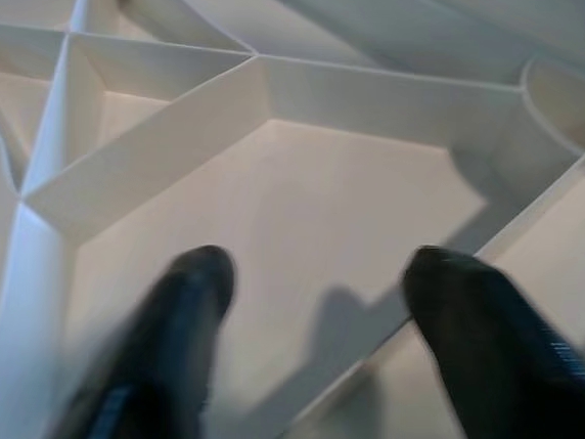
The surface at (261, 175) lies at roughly 17.5 centimeters from the camera.
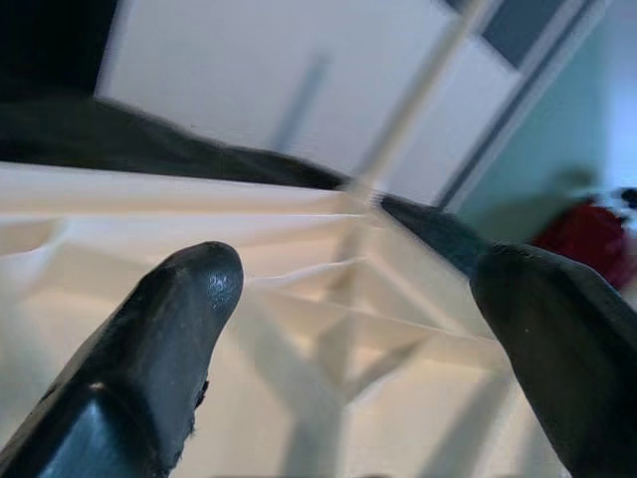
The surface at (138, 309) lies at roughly 6.5 centimeters from the camera.
